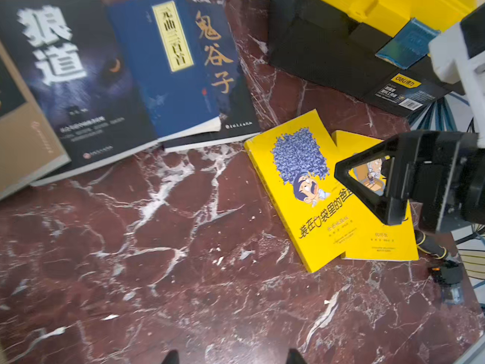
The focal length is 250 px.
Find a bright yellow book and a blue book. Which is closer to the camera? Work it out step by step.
Bright yellow book: at (293, 154), depth ≈ 39.5 cm
Blue book: at (151, 21), depth ≈ 33.4 cm
Depths: 33.4 < 39.5
Closer: blue book
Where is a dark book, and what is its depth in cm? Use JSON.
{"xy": [54, 31], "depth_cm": 29.9}
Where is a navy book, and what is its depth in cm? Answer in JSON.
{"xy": [228, 85], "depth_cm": 37.7}
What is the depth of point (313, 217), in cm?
38.7
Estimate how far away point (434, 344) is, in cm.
44.8
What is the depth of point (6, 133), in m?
0.255
